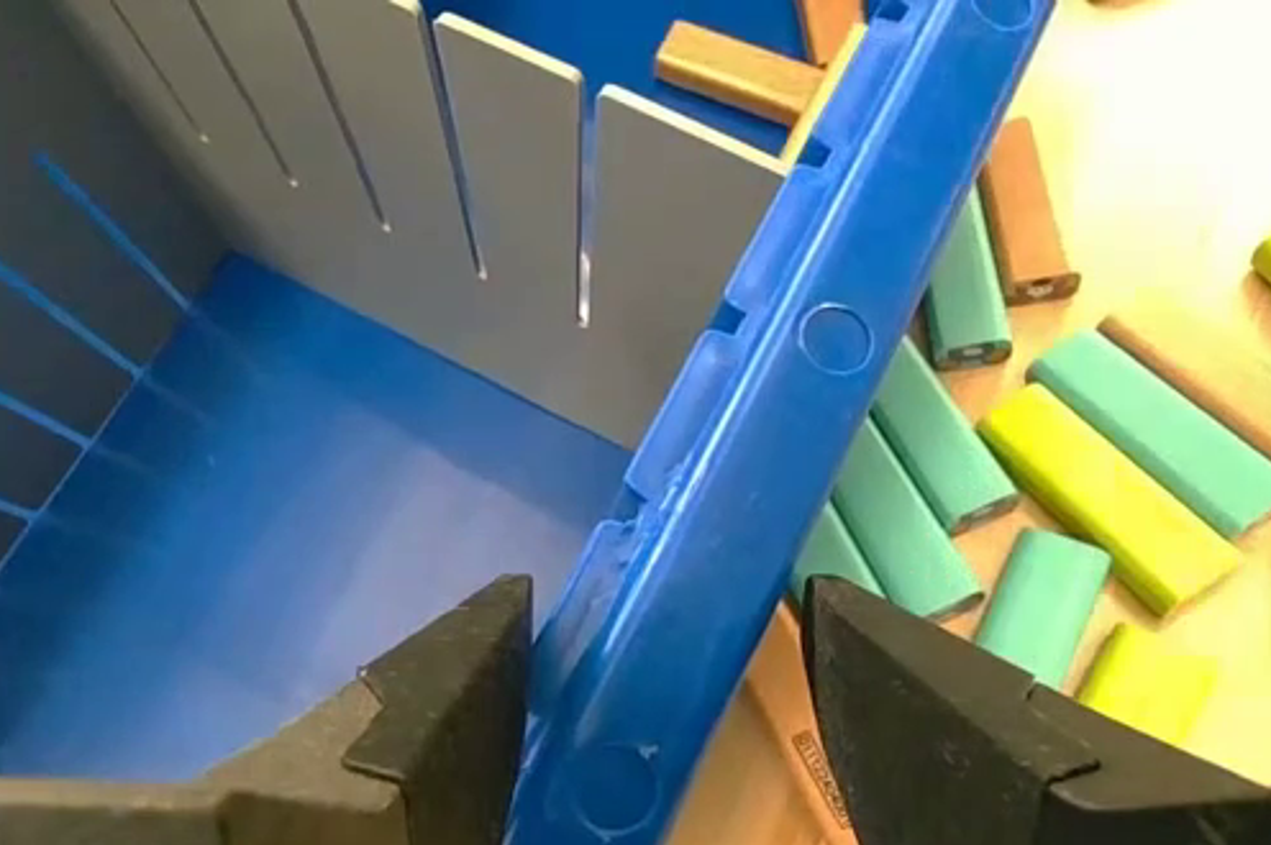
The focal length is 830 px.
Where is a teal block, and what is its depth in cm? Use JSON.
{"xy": [1228, 482], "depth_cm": 23.1}
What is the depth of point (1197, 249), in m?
0.276
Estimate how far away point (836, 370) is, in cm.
10.1
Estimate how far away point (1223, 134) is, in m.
0.291
